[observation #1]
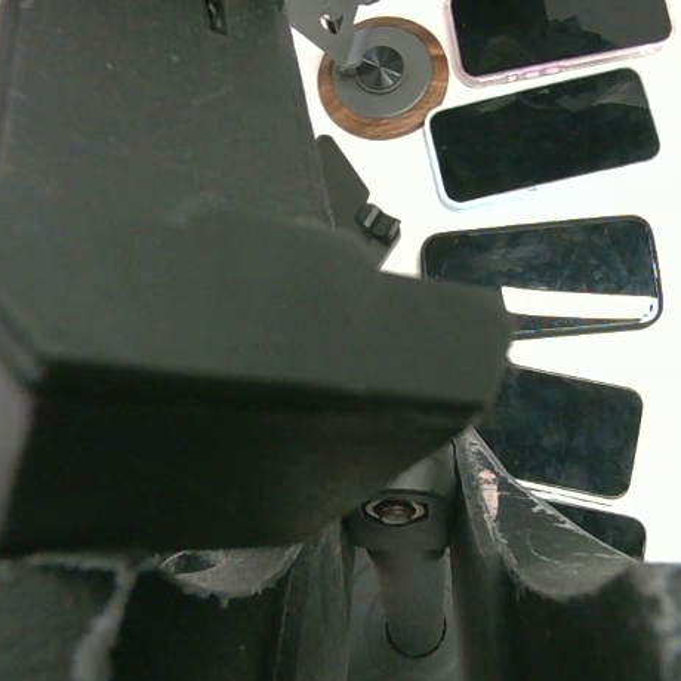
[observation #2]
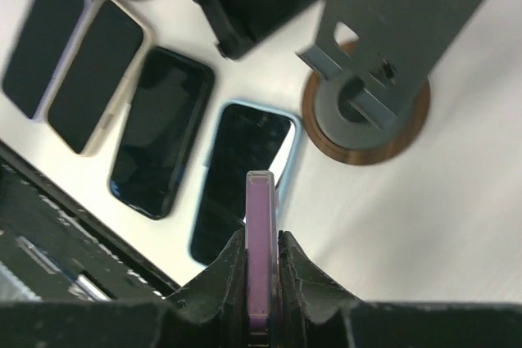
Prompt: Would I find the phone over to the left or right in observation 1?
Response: right

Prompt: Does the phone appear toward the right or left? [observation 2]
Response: left

